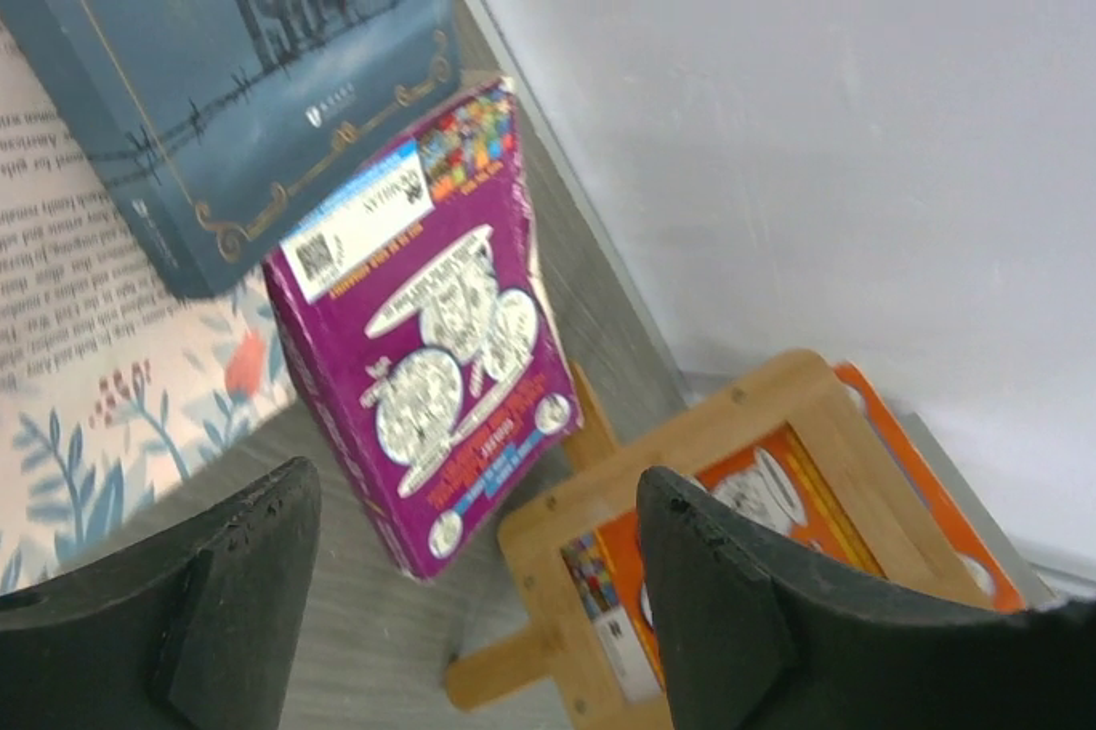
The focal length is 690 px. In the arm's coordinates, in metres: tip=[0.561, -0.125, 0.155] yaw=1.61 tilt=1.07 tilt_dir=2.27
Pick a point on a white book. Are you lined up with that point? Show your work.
White book: pixel (26, 391)
Spot straight below the gripper: (213, 396)
Error right in the image ≈ -0.051 m
Error up in the image ≈ 0.017 m
Image right, in the arm's axes = (cos(yaw), sin(yaw)) = (cos(1.61), sin(1.61)) = (-0.039, 0.999)
Image up, in the arm's axes = (-sin(yaw), cos(yaw)) = (-0.999, -0.039)
Move = error right × image right + error up × image up = -0.051 × (-0.039, 0.999) + 0.017 × (-0.999, -0.039) = (-0.015, -0.052) m
Goal = tip + move = (0.561, -0.125) + (-0.015, -0.052) = (0.546, -0.177) m
Distance to move = √((-0.015)² + (-0.052)²) = 0.054 m
Lined up (within 0.02 m)? 0.054 ≥ 0.02, so no
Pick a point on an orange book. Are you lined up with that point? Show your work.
Orange book: pixel (763, 481)
Spot straight below the gripper: (213, 396)
Error right in the image ≈ 0.229 m
Error up in the image ≈ -0.085 m
Image right, in the arm's axes = (cos(yaw), sin(yaw)) = (cos(1.61), sin(1.61)) = (-0.039, 0.999)
Image up, in the arm's axes = (-sin(yaw), cos(yaw)) = (-0.999, -0.039)
Move = error right × image right + error up × image up = 0.229 × (-0.039, 0.999) + (-0.085) × (-0.999, -0.039) = (0.076, 0.232) m
Goal = tip + move = (0.561, -0.125) + (0.076, 0.232) = (0.637, 0.107) m
Distance to move = √(0.076² + 0.232²) = 0.244 m
Lined up (within 0.02 m)? 0.244 ≥ 0.02, so no
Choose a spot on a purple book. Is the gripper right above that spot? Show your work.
Purple book: pixel (419, 335)
Spot straight below the gripper: (213, 396)
Error right in the image ≈ 0.101 m
Error up in the image ≈ -0.001 m
Image right, in the arm's axes = (cos(yaw), sin(yaw)) = (cos(1.61), sin(1.61)) = (-0.039, 0.999)
Image up, in the arm's axes = (-sin(yaw), cos(yaw)) = (-0.999, -0.039)
Move = error right × image right + error up × image up = 0.101 × (-0.039, 0.999) + (-0.001) × (-0.999, -0.039) = (-0.003, 0.101) m
Goal = tip + move = (0.561, -0.125) + (-0.003, 0.101) = (0.558, -0.024) m
Distance to move = √((-0.003)² + 0.101²) = 0.101 m
Lined up (within 0.02 m)? 0.101 ≥ 0.02, so no
